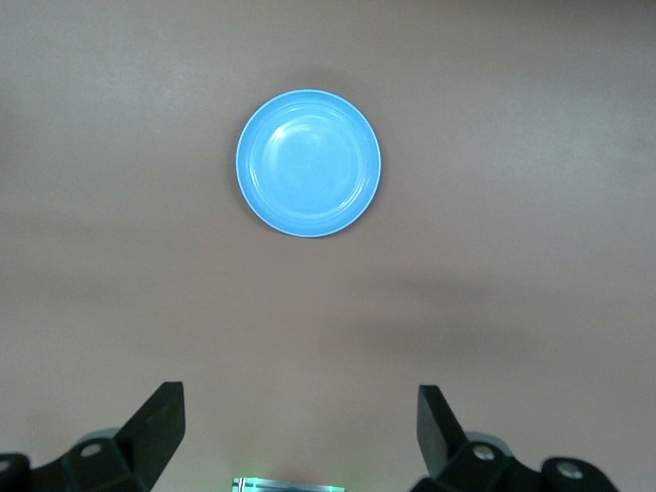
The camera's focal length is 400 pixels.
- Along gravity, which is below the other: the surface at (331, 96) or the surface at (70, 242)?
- the surface at (70, 242)
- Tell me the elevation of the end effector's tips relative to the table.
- 43.3 centimeters
